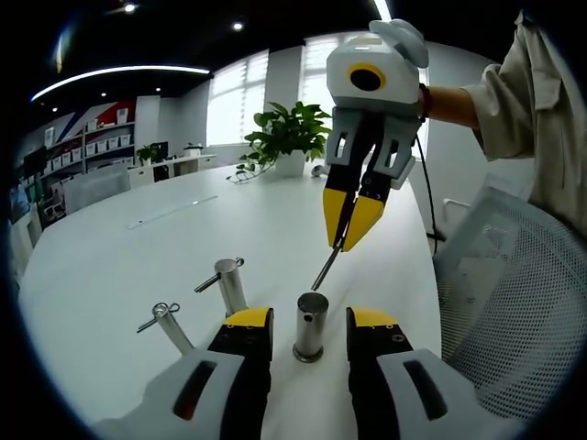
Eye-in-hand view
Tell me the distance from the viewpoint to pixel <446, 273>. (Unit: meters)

0.23 m

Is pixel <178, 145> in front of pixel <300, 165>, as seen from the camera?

no

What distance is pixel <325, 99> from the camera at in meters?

2.22 m

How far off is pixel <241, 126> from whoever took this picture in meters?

3.04 m

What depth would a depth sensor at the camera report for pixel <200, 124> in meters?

3.53 m

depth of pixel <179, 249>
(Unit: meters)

0.27 m

